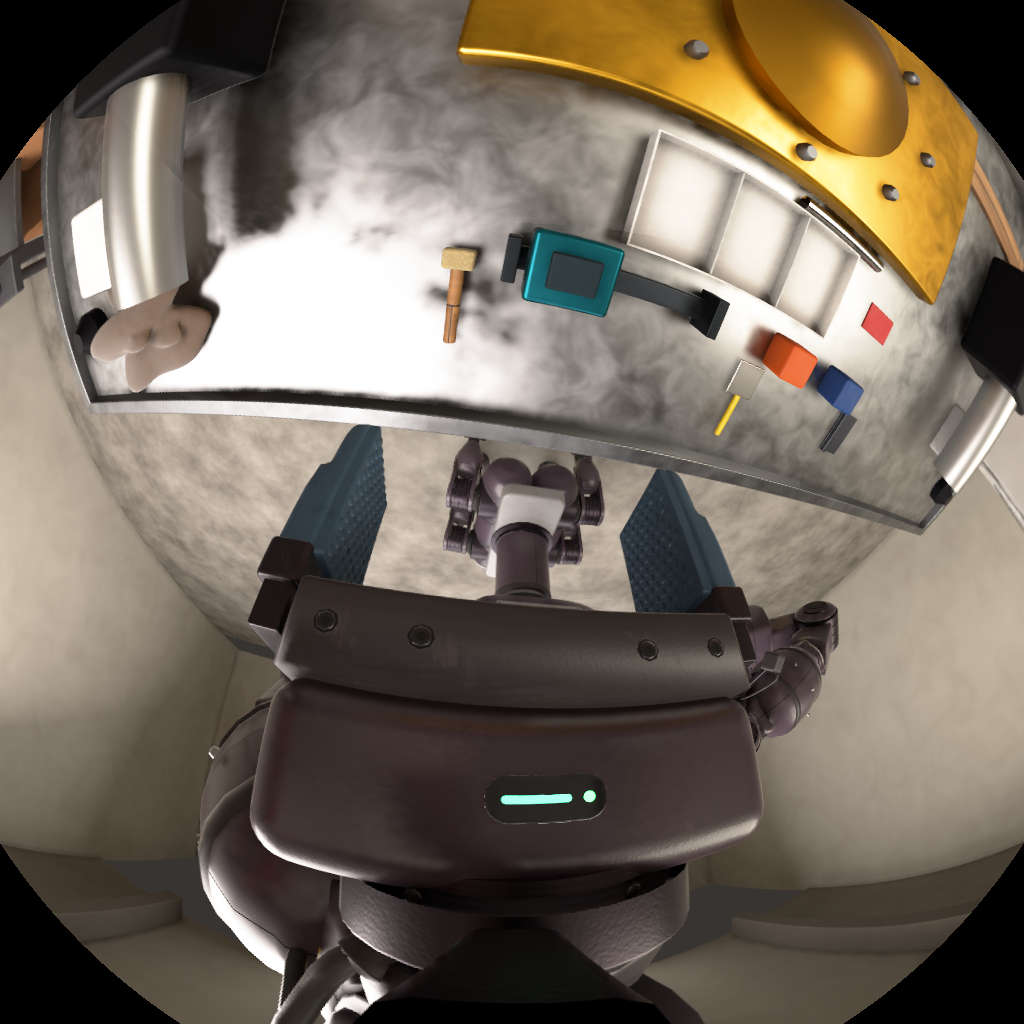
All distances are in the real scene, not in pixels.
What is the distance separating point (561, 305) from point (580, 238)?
7.5 cm

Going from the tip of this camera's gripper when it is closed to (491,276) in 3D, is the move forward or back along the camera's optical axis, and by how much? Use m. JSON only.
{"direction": "forward", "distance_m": 0.236}

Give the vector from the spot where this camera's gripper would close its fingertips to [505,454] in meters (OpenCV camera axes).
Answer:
(-0.031, -0.252, 1.524)

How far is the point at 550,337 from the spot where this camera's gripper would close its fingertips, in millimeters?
363

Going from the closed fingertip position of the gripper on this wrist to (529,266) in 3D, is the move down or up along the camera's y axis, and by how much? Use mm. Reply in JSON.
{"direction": "up", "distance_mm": 230}

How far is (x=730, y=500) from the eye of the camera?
1851mm

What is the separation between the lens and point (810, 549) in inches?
87.53

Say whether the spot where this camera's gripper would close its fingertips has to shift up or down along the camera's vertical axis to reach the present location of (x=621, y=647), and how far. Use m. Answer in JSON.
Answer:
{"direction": "down", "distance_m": 0.035}

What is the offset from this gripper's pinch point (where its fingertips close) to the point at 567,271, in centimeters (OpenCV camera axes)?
(5.2, -22.1, 16.6)

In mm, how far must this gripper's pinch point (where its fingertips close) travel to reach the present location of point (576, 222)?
370

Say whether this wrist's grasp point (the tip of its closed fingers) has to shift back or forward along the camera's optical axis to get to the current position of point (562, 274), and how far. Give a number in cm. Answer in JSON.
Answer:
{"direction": "forward", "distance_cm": 16.9}

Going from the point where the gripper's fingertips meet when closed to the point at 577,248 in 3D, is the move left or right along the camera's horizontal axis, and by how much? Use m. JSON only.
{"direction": "right", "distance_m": 0.062}

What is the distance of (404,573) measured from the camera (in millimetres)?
2366

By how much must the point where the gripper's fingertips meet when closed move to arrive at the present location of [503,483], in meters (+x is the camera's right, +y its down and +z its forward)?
(-0.026, -0.073, 0.922)

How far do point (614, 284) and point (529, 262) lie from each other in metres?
0.09

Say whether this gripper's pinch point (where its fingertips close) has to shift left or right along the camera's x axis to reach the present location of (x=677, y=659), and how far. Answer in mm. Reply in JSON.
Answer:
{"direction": "right", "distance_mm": 32}

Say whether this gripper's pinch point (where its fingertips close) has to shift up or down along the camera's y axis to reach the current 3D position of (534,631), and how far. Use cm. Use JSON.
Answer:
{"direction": "down", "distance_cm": 3.1}

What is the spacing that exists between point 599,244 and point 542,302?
85 mm

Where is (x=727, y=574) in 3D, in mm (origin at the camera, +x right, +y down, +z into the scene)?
(62, 18, 92)

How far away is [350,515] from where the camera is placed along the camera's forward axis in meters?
0.09
